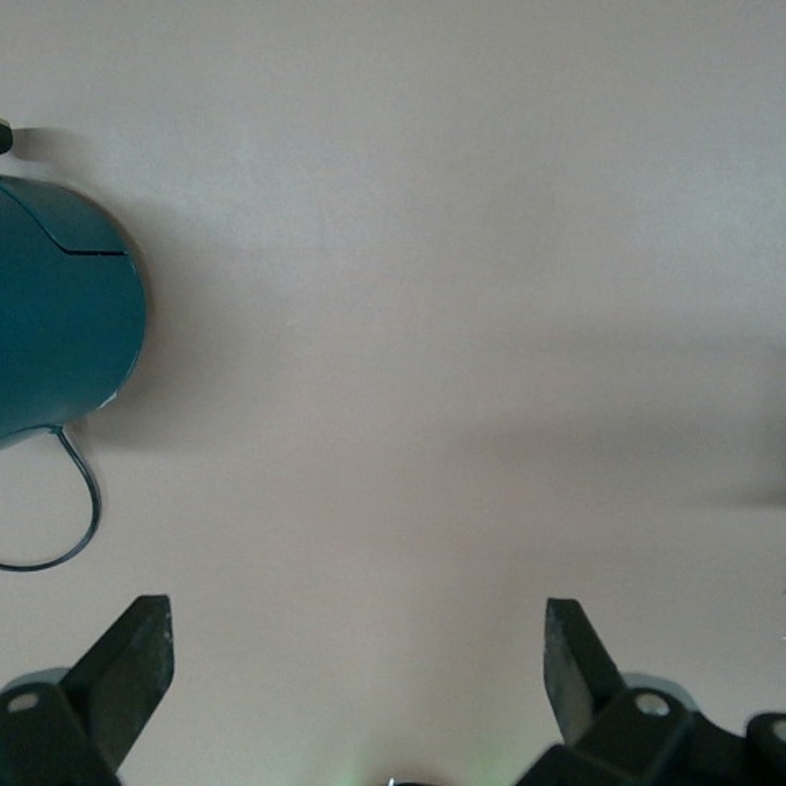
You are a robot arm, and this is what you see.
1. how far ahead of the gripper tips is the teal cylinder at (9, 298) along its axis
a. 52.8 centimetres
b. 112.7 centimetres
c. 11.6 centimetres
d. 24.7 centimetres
d. 24.7 centimetres
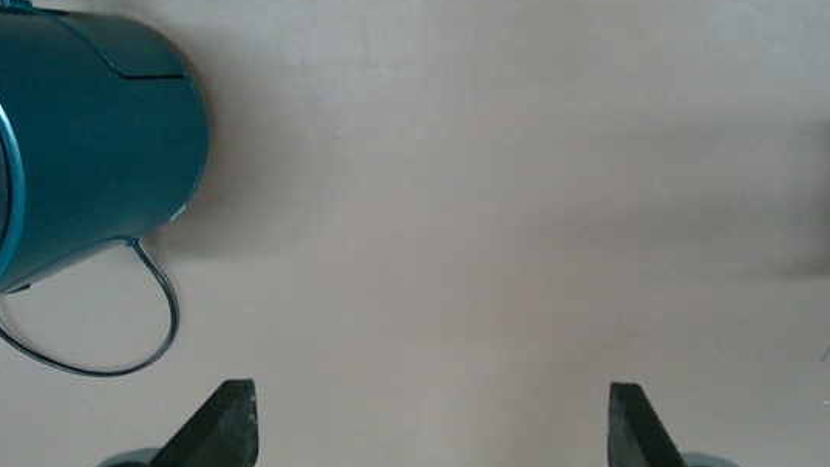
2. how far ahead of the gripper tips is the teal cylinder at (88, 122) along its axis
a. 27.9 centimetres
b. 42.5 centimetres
a. 27.9 centimetres
